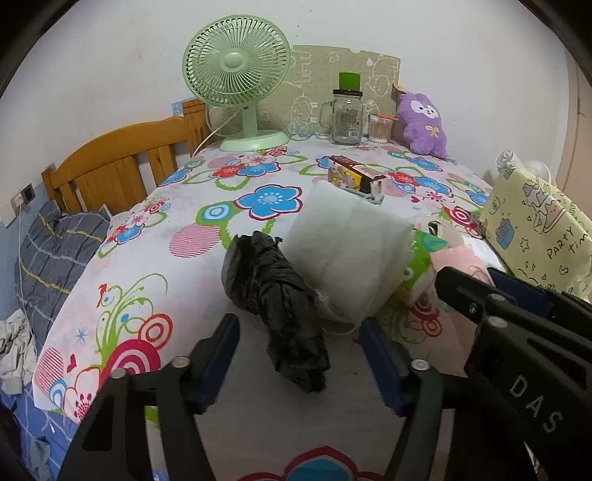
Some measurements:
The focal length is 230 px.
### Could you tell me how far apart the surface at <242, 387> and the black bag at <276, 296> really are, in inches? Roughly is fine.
2 inches.

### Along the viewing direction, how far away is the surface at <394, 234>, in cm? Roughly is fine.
11 centimeters.

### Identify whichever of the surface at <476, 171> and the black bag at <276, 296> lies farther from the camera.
The surface at <476, 171>.

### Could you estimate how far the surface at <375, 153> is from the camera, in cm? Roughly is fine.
44 centimeters.

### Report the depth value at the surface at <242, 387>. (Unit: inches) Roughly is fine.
4 inches.

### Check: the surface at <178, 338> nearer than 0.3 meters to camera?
Yes.

